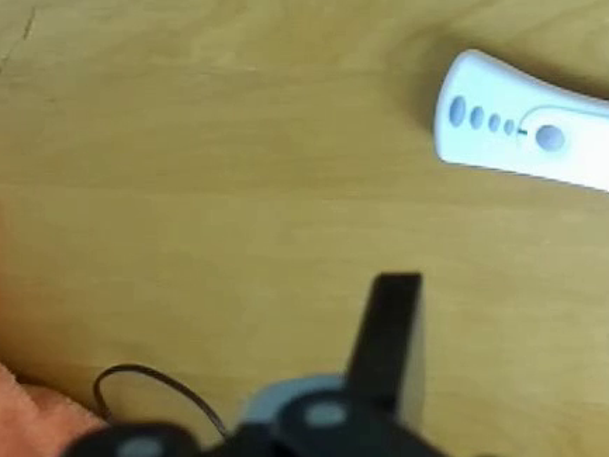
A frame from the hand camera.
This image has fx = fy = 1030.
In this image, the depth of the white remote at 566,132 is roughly 52.3 centimetres.
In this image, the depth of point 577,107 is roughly 52.3 centimetres.
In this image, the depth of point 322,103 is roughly 60.1 centimetres.
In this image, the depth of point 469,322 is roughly 62.1 centimetres.
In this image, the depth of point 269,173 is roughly 62.8 centimetres.
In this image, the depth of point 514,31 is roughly 55.2 centimetres.
